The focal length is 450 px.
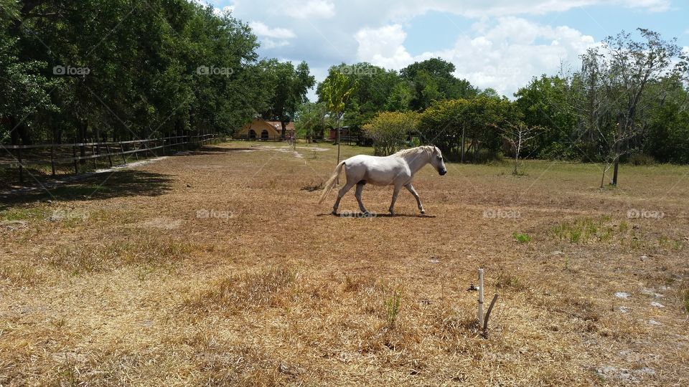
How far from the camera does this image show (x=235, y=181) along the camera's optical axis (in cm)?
1767

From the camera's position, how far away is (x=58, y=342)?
420 cm

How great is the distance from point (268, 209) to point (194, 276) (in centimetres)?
540

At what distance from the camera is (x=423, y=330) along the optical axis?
15.2 feet

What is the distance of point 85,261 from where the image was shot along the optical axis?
21.2 feet

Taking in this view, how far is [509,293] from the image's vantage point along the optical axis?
5.84 meters

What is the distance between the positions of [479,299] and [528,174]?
22.7 meters

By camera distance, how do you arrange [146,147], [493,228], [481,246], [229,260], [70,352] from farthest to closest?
1. [146,147]
2. [493,228]
3. [481,246]
4. [229,260]
5. [70,352]

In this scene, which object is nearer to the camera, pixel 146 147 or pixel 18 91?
pixel 18 91

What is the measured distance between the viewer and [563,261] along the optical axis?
755cm

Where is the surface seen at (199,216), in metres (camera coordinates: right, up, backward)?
(-3.42, -0.55, -10.46)

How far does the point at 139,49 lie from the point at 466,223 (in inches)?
508

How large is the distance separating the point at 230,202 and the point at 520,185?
510 inches

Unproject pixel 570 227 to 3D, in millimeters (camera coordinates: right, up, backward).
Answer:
(5115, -770, -10055)

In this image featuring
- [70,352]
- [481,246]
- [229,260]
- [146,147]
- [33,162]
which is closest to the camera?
[70,352]

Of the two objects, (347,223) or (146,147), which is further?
(146,147)

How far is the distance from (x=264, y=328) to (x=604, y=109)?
38.5 meters

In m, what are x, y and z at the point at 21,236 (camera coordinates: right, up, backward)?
(-5.80, -0.77, -8.01)

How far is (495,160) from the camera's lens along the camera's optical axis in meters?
32.9

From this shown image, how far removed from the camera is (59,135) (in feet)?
85.4

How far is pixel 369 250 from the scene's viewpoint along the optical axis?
7930mm

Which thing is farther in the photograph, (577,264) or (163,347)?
(577,264)

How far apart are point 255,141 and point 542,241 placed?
196ft
